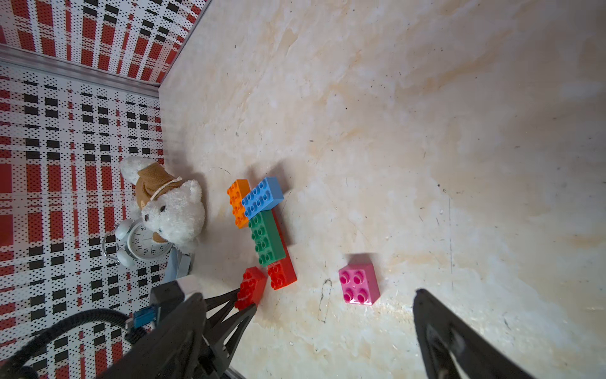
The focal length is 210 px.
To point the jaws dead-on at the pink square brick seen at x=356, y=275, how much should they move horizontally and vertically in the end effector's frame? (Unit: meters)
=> right by 0.050 m; down by 0.079 m
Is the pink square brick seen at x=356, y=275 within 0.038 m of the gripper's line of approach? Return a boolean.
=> false
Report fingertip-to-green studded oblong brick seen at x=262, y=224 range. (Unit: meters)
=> 0.200 m
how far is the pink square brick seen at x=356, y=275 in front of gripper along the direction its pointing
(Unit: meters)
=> 0.089 m
